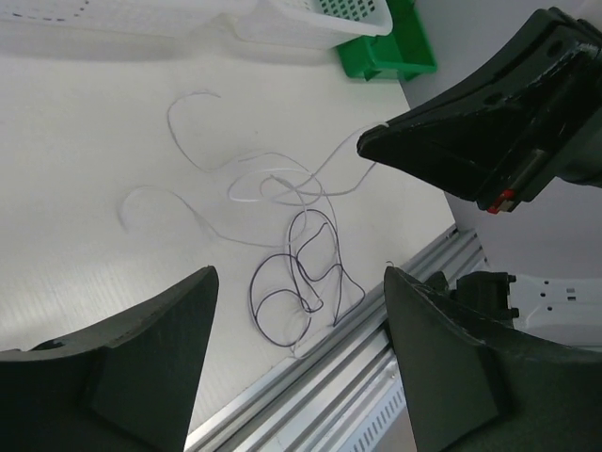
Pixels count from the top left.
What depth would a depth sensor at the camera report for pixel <339, 241> (m)?
0.515 m

What depth would a depth sensor at the camera report for pixel <55, 69> (m)?
0.323 m

What depth would a depth sensor at the camera report for pixel <547, 130> (m)?
0.192 m

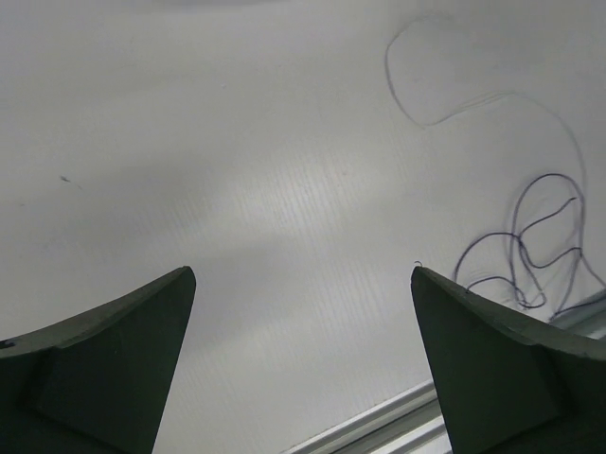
What depth would a depth sensor at the camera report for pixel <80, 306> (m)?
0.271 m

What depth would a depth sensor at the camera report for pixel <354, 148> (m)?
0.318 m

What depth would a depth sensor at the camera report for pixel <277, 126> (m)?
0.300 m

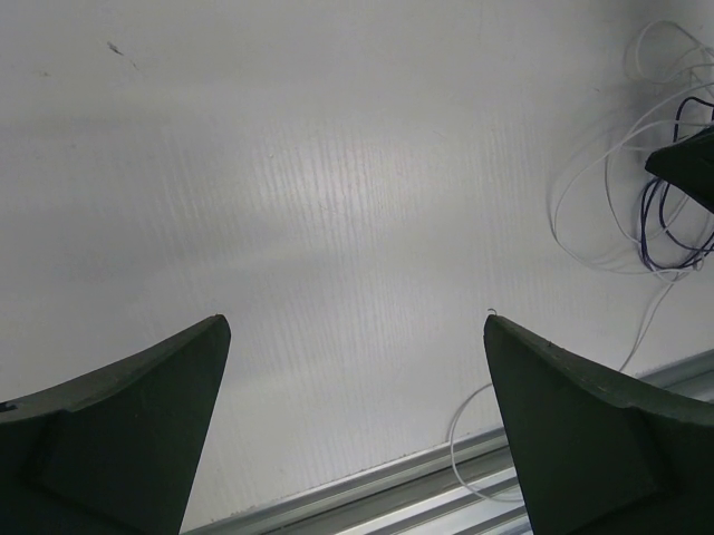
What depth would a depth sensor at the camera report for pixel <577, 468> (m)?
0.087 m

What depth would a depth sensor at the camera report for pixel <151, 361> (m)?
0.101 m

What depth would a depth sensor at the camera report for pixel <579, 157> (m)?
0.298 m

